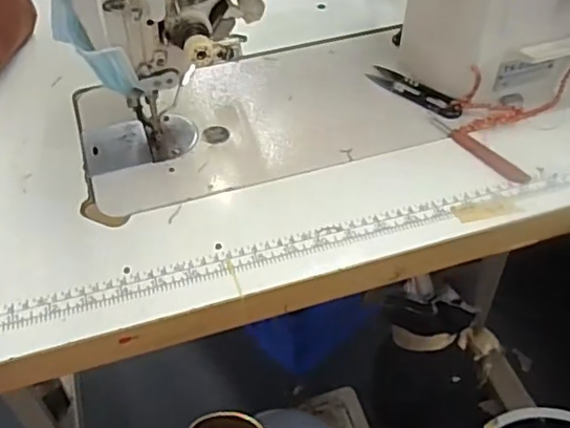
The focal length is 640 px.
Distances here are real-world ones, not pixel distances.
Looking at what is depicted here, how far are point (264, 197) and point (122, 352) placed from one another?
0.165m

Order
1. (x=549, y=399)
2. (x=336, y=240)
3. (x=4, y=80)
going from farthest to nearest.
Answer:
(x=549, y=399) → (x=4, y=80) → (x=336, y=240)

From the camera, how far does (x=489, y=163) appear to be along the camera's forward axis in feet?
1.786

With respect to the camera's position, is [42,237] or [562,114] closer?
[42,237]

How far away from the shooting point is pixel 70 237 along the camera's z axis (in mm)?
494

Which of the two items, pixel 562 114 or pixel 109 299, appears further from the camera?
pixel 562 114

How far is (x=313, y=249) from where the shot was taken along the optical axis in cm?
48.5

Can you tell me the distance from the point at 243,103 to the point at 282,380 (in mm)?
646

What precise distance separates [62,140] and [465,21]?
0.366 m

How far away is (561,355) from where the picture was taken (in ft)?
3.884

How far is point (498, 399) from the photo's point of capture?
1111 mm

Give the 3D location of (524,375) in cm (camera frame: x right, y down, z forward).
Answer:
(46.6, 31.3, 126.0)

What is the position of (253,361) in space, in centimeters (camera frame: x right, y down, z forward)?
(-5.6, 25.7, 112.2)

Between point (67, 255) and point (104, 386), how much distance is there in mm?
722

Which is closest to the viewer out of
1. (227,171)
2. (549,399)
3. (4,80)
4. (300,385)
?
(227,171)

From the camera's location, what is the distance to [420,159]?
54.5 centimetres

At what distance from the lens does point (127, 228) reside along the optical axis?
500mm

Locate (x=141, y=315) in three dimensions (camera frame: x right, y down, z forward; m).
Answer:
(-0.100, 0.071, 0.447)

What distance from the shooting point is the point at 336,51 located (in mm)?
666

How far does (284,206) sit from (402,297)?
19.3 cm

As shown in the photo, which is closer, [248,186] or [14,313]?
[14,313]

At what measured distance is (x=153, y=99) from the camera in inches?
21.78

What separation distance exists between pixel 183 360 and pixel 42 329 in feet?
2.319
